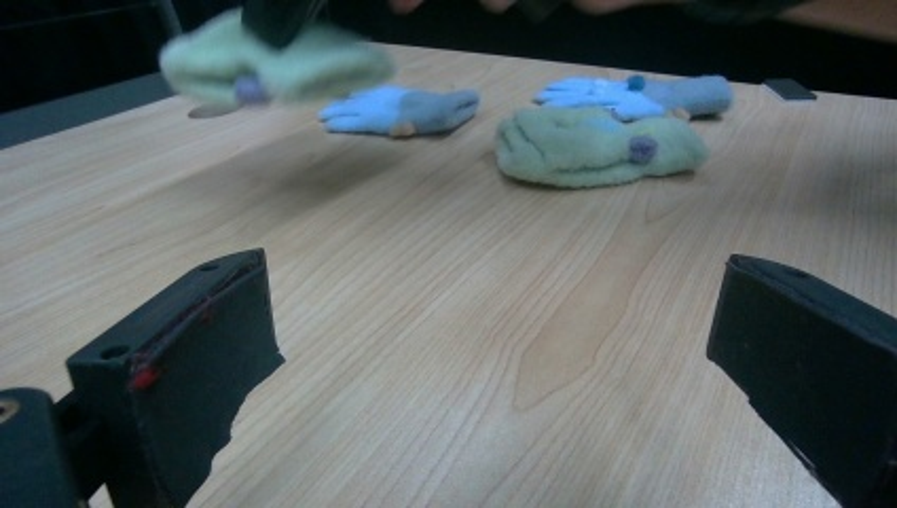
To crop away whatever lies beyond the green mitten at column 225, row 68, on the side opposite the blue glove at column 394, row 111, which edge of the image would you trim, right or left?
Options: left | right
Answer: left
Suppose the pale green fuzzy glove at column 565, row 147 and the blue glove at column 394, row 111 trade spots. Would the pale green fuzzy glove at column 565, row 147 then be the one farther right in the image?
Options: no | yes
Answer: no
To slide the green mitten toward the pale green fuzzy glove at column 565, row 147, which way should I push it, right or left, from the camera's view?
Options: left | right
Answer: right
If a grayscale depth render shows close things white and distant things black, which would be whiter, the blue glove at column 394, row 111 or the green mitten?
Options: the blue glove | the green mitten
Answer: the green mitten
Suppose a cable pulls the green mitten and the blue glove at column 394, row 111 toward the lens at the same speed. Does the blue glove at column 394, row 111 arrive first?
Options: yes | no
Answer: no
